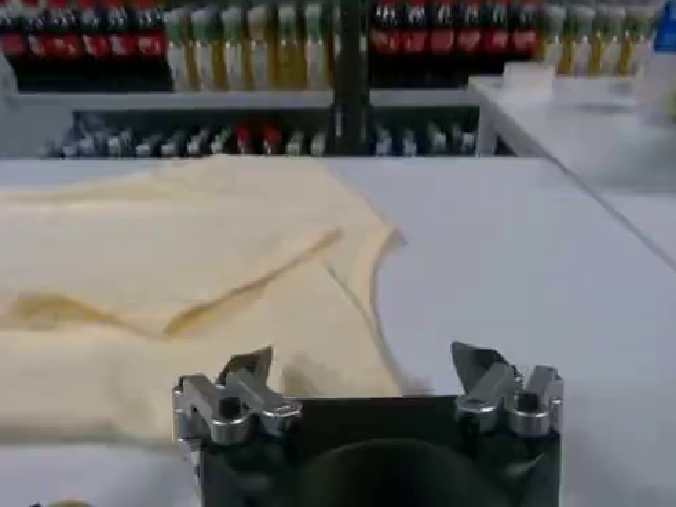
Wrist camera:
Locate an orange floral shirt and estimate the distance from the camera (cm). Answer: Not found
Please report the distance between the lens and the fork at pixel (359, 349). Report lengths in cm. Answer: Fork not found
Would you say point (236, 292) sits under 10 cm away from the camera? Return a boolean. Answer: False
